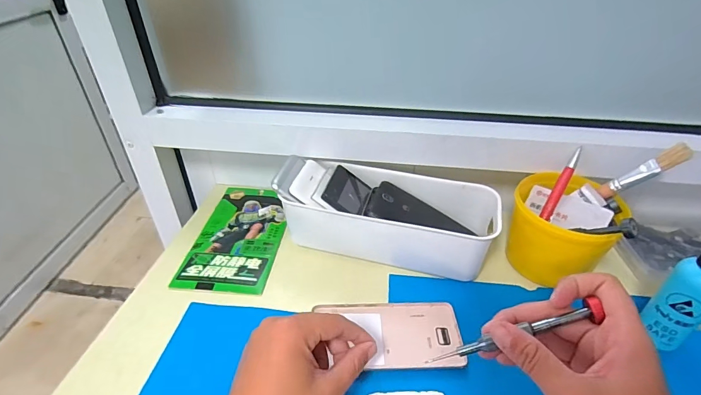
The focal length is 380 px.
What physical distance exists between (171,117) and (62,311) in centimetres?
120.7

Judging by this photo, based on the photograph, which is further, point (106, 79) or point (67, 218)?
point (67, 218)

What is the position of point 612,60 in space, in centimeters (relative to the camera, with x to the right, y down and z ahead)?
(62.5, -32.7, 89.4)

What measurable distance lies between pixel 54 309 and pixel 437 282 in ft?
4.68

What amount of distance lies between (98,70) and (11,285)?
1.21 meters

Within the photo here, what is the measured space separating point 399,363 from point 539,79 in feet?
3.15

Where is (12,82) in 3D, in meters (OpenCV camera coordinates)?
(-1.118, -0.379, 1.250)

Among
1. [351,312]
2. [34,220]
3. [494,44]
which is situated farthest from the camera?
[34,220]

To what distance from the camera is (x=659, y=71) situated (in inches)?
31.92

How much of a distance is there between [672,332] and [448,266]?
0.21 metres

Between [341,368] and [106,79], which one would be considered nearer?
[341,368]

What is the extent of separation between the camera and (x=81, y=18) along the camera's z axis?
1.362 ft

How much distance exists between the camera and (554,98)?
1022 millimetres

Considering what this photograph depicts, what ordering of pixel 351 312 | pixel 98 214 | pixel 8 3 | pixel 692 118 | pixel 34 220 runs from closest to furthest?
1. pixel 351 312
2. pixel 692 118
3. pixel 8 3
4. pixel 34 220
5. pixel 98 214

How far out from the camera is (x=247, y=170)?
560 mm

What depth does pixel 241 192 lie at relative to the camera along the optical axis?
0.56m

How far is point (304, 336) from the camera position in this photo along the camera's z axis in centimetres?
27.7

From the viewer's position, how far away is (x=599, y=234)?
36.1cm

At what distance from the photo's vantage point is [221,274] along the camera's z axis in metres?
0.43

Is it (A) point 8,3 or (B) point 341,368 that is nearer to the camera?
(B) point 341,368

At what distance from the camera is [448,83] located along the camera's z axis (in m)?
1.15

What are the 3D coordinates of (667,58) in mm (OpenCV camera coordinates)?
(677, -295, 798)

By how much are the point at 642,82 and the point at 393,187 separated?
0.75 meters
